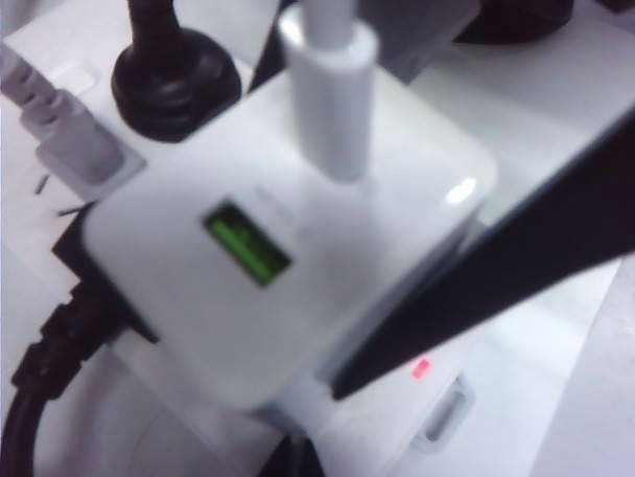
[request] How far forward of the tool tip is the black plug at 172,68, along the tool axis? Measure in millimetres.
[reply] 93 millimetres.
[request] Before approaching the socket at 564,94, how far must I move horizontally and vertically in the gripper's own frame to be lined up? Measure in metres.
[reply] Right 0.105 metres; up 0.038 metres.
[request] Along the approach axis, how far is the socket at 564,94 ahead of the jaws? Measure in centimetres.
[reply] 15.3 centimetres.
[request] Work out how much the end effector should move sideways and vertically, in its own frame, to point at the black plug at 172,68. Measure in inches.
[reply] Left 1.8 inches; up 2.3 inches.
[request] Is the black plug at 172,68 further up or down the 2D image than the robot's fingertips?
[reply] Up.
